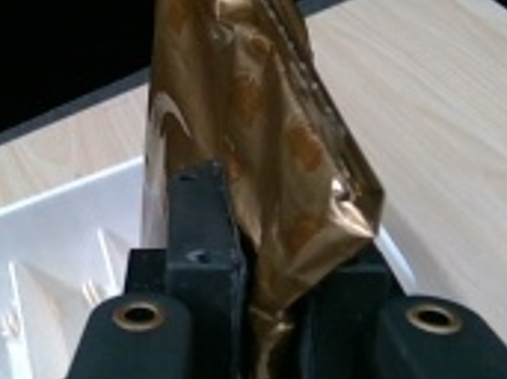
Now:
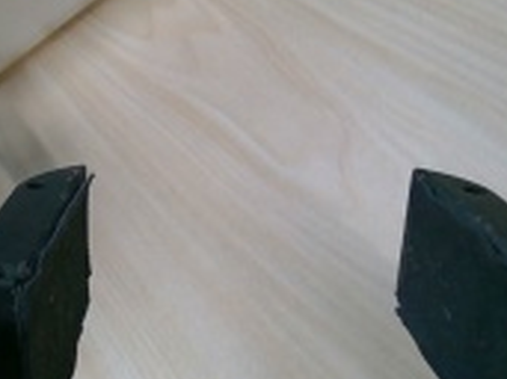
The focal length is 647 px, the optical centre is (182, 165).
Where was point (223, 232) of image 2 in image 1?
out of view
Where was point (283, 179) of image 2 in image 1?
out of view
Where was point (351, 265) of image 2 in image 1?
out of view
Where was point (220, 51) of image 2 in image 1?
out of view
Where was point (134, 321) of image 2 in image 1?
out of view
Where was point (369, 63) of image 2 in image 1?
out of view
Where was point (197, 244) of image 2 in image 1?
out of view
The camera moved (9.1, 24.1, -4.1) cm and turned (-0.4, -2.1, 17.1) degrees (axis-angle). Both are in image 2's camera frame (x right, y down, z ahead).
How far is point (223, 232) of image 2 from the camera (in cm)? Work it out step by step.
Match in image 1: out of view, so can't triangulate
Depth ≈ 22.7 cm
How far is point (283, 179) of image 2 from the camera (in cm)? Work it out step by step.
Match in image 1: out of view, so can't triangulate
Depth ≈ 23.0 cm
